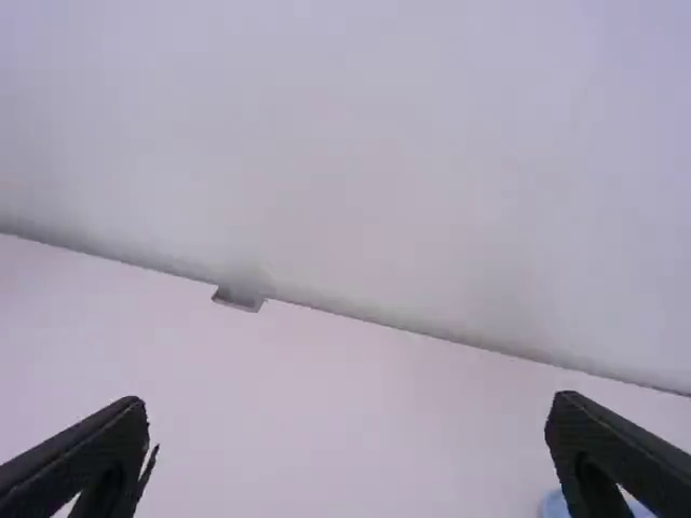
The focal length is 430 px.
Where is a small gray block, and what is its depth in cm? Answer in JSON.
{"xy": [241, 298], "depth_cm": 55.8}
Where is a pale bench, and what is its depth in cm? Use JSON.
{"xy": [325, 410], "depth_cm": 43.6}
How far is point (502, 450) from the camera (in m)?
0.421
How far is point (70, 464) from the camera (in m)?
0.070
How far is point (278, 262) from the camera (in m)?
0.552
